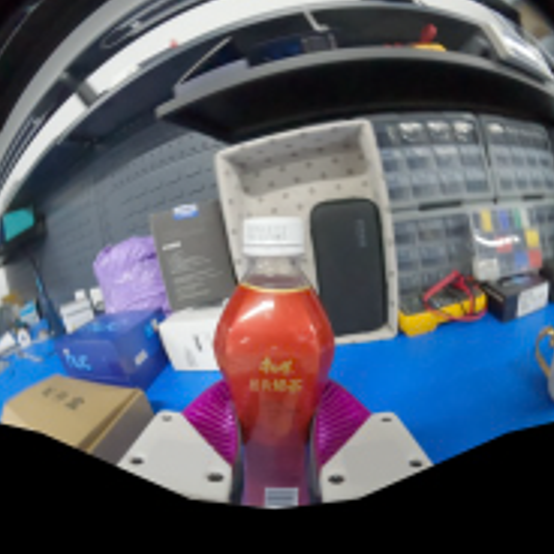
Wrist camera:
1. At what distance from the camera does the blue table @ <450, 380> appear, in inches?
10.0 in.
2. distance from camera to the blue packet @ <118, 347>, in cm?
34.8 cm.
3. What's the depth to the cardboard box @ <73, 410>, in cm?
21.4 cm.
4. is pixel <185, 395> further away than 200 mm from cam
Yes.
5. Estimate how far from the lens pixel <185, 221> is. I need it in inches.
18.3 in.
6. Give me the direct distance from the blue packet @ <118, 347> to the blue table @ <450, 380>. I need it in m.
0.472 m.
